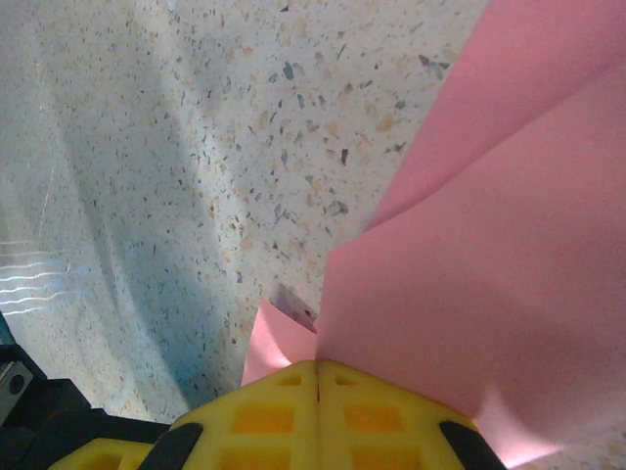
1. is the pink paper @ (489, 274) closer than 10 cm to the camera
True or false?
True
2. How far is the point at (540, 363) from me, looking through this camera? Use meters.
0.061
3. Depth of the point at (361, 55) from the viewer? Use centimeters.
8.3
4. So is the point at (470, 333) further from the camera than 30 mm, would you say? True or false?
True
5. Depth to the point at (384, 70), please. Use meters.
0.079
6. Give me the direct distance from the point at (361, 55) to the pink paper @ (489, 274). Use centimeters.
5.3
